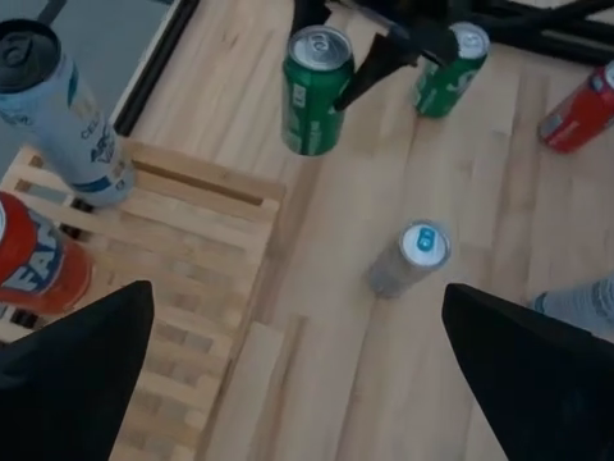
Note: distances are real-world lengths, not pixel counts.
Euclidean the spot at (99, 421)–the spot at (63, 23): 2116 mm
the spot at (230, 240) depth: 363 mm
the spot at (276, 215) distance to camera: 377 mm
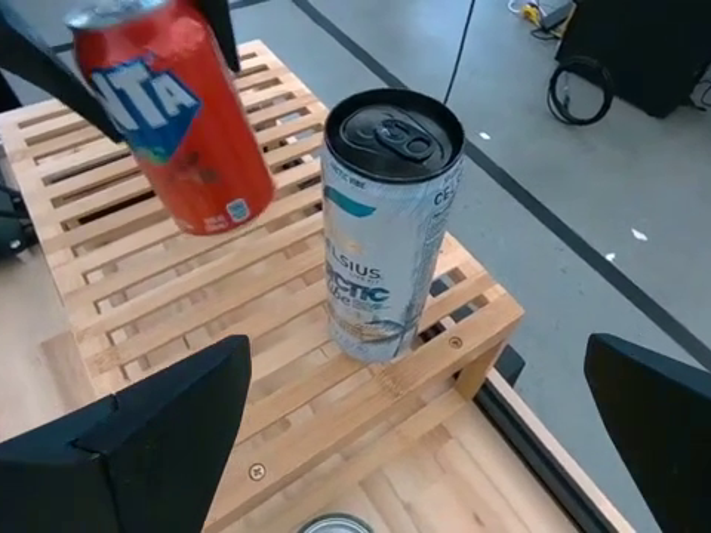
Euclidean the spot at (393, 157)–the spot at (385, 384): 156 mm
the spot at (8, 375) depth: 462 mm
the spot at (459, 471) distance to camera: 416 mm
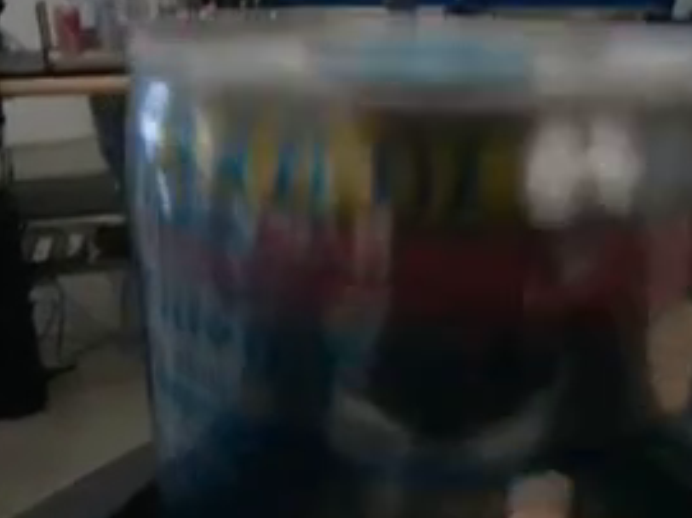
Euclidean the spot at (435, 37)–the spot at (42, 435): 2226 mm
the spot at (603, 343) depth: 68 mm
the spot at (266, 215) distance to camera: 67 mm
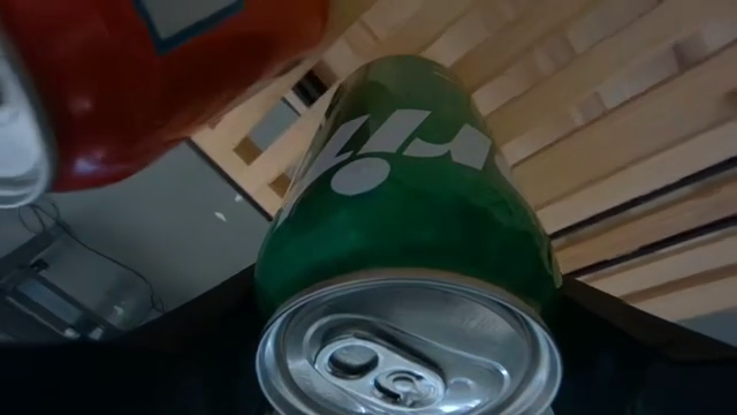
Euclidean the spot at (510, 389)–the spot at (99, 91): 97 mm
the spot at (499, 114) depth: 160 mm
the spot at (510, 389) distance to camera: 78 mm
